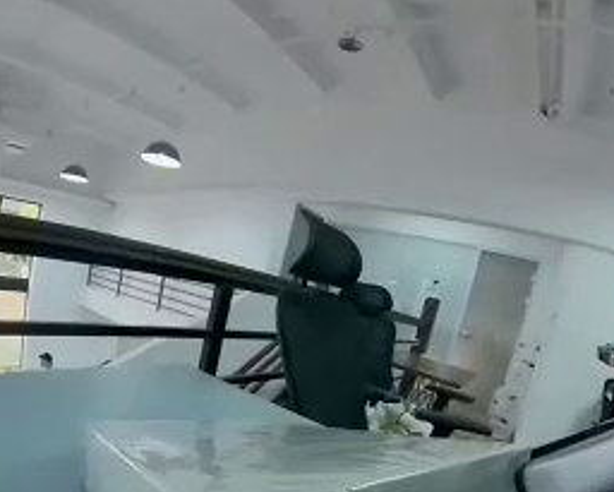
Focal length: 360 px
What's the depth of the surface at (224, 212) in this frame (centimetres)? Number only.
588.7
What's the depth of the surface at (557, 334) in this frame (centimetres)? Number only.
315.1
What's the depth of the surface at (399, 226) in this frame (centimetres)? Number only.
614.8
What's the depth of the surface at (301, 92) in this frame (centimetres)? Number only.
520.9
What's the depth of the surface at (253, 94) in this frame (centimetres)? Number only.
550.4
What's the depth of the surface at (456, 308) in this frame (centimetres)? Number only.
545.4
